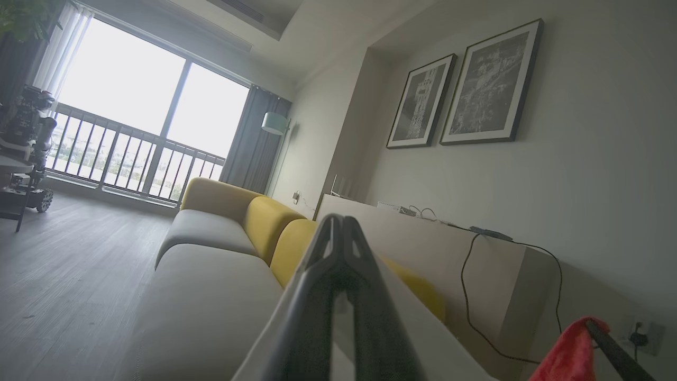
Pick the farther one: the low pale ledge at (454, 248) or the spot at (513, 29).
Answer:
The spot at (513, 29)
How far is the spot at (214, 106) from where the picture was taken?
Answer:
Approx. 3.06 metres
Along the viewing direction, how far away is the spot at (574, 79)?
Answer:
Approx. 1.03 metres
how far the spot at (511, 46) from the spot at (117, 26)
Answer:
Approx. 3.51 metres
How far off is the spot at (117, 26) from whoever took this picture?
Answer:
Approx. 2.54 metres
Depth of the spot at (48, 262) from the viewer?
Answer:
Approx. 1.25 metres
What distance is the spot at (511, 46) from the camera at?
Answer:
Approx. 1.32 metres
